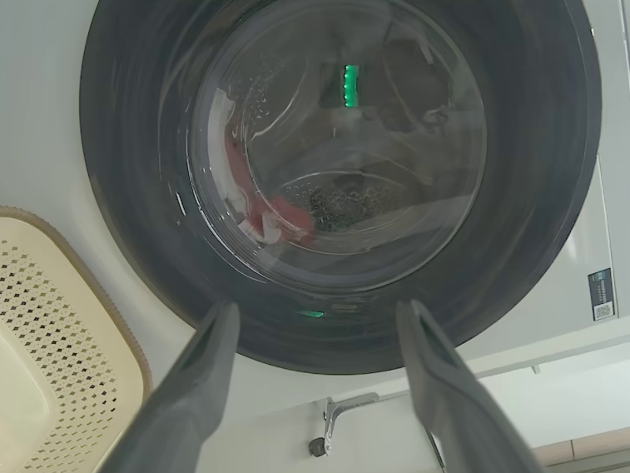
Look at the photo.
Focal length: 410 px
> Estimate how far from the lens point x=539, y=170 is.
0.35 metres
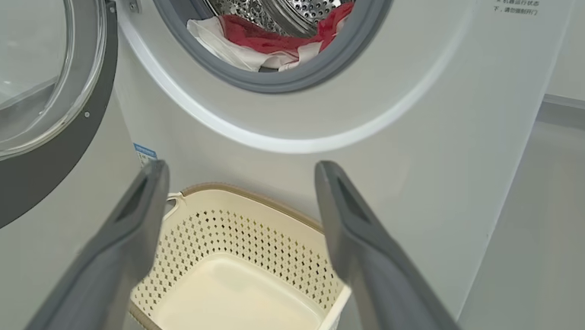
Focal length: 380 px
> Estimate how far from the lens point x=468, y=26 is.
0.32 metres
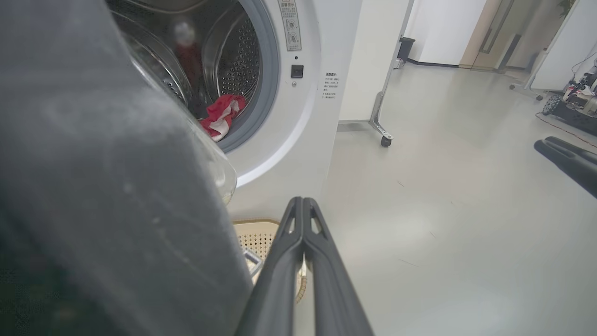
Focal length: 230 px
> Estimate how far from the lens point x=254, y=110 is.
0.38 metres
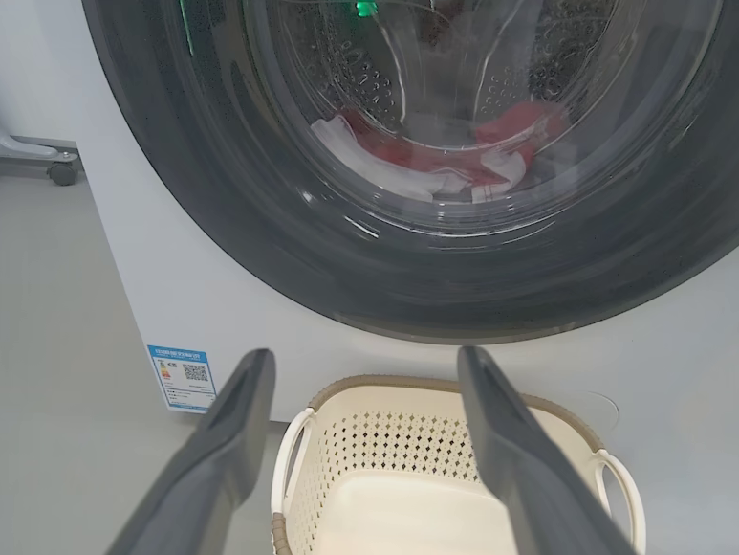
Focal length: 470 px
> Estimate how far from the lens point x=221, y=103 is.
0.30 metres
